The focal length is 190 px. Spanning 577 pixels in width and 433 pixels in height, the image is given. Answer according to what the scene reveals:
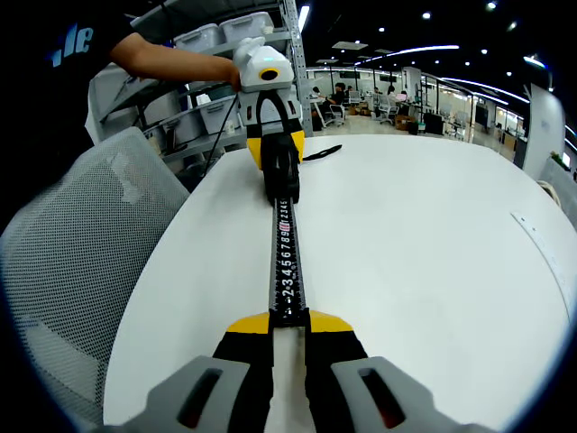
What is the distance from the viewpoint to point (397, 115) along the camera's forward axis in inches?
136.52

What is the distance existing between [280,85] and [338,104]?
14.495 ft

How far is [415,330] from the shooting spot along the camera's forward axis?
0.101 m

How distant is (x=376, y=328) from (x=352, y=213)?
13.8cm

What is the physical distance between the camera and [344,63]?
4325mm

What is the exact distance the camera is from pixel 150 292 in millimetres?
154

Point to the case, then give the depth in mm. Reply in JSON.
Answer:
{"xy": [281, 176], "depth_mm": 227}

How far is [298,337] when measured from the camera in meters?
0.115

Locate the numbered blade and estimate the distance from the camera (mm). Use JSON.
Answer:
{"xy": [285, 257], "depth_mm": 160}

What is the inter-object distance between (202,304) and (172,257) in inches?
3.42

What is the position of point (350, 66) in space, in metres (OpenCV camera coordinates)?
(1.877, -5.040, 4.359)

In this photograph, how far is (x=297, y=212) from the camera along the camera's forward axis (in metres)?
0.232

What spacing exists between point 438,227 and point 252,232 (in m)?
0.219

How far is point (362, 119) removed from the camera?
4361 millimetres

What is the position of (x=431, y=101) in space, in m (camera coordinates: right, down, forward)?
(4.014, -3.508, 3.514)

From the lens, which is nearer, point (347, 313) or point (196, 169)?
point (347, 313)

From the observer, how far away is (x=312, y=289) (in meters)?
0.147

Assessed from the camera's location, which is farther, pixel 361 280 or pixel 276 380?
pixel 361 280

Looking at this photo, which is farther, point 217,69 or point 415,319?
point 217,69
